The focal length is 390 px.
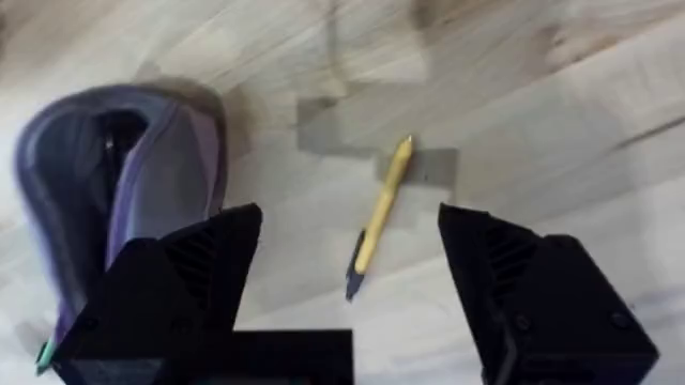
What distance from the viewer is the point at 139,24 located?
27.9 cm

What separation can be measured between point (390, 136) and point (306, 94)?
0.064 meters

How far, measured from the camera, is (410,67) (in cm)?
24.8

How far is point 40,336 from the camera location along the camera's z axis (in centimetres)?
46.8

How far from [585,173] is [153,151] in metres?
0.267

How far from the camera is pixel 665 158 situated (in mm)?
235

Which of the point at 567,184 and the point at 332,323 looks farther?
the point at 332,323

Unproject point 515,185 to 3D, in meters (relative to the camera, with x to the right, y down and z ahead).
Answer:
(0.112, -0.001, 0.262)

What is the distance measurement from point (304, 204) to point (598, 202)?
204mm

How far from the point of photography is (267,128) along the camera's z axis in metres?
0.288

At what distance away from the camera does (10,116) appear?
340mm

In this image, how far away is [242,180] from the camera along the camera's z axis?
31.1 cm

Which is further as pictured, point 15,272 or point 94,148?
point 15,272

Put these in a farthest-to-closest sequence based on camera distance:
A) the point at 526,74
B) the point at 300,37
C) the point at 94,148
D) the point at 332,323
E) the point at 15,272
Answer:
the point at 15,272, the point at 332,323, the point at 94,148, the point at 300,37, the point at 526,74

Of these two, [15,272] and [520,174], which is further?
[15,272]

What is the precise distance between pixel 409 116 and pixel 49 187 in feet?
0.787

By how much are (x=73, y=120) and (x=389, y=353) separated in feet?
0.989

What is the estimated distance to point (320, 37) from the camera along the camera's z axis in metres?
0.253

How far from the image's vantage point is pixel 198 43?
0.899 ft

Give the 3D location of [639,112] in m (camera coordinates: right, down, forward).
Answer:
(0.171, -0.043, 0.228)

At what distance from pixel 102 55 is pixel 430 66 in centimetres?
24.4

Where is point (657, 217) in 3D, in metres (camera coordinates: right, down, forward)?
(0.198, 0.020, 0.249)

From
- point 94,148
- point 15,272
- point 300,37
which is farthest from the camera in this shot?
point 15,272
